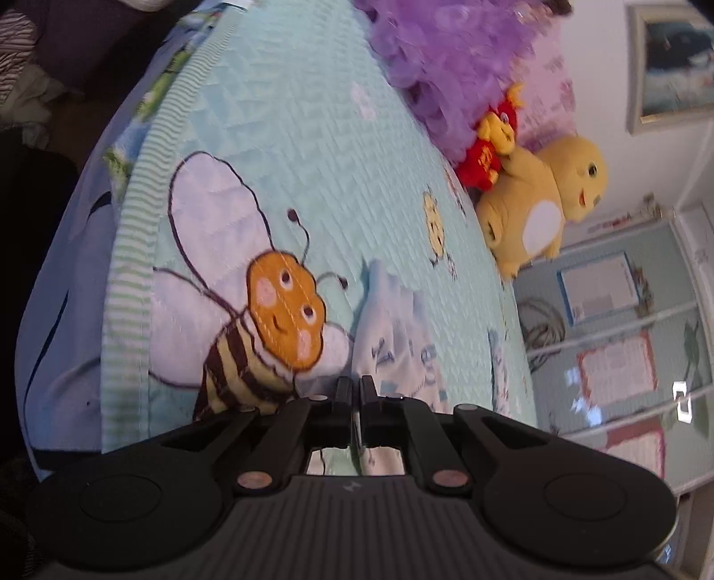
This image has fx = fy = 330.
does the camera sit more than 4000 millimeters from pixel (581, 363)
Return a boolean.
False
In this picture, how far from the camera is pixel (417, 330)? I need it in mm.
Depth: 222 millimeters.
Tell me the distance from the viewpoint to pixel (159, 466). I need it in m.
Approximately 0.056 meters.
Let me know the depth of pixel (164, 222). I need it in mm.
I'd estimate 97 millimeters.
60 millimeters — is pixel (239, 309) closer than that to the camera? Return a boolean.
False
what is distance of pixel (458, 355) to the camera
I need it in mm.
I'd say 351 millimeters.
